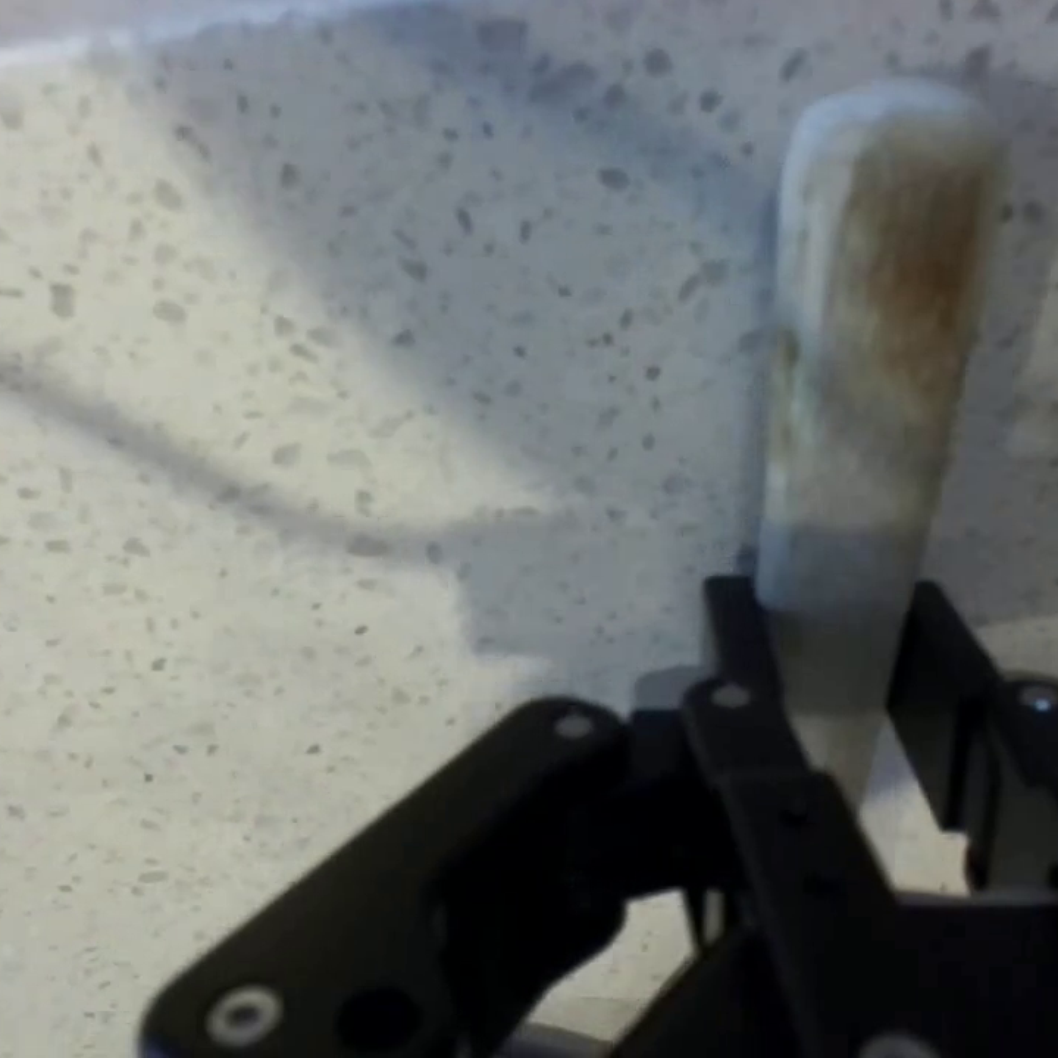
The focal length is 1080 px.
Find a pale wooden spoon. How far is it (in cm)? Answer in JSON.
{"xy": [886, 325], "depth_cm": 12.5}
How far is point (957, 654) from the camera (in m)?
0.14
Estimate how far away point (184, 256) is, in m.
0.13
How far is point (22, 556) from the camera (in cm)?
15.4
